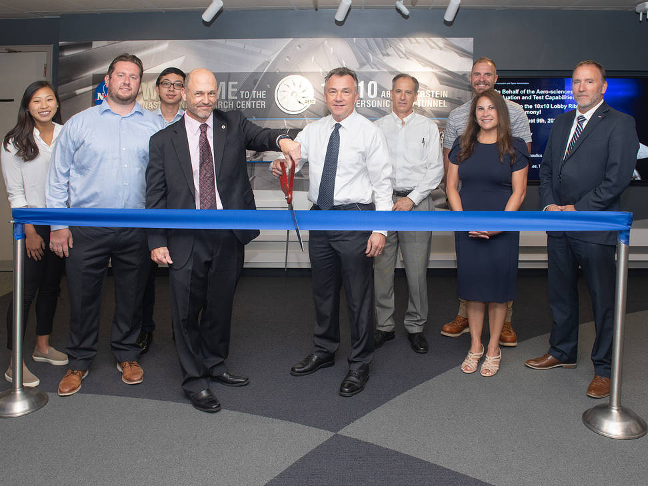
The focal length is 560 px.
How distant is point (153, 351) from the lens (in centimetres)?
364

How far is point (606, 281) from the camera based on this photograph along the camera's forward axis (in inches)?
116

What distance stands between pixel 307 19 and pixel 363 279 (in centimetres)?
403

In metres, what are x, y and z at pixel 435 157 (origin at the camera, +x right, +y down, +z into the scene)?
(0.76, -0.59, 3.85)

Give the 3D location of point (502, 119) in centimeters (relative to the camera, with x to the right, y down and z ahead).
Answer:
(101, -70, 319)

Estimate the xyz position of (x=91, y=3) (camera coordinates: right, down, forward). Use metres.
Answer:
(-2.40, -2.47, 5.76)

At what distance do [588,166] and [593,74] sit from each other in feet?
1.59

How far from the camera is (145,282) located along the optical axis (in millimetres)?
3129

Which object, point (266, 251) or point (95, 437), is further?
point (266, 251)

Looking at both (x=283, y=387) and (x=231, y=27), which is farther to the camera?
(x=231, y=27)

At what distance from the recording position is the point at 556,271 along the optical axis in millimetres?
3231

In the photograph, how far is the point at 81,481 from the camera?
2099 millimetres

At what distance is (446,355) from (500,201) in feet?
3.39

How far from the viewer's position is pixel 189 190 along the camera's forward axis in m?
2.75

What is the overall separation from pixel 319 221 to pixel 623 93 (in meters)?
4.90

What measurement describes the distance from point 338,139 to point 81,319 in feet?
5.50

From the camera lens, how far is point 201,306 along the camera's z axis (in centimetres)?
293

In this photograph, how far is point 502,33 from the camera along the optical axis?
6.04 metres

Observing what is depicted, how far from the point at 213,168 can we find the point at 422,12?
4151mm

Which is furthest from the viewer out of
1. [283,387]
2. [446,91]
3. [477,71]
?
[446,91]

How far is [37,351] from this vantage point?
3387 mm

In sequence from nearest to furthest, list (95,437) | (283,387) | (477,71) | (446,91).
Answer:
(95,437), (283,387), (477,71), (446,91)
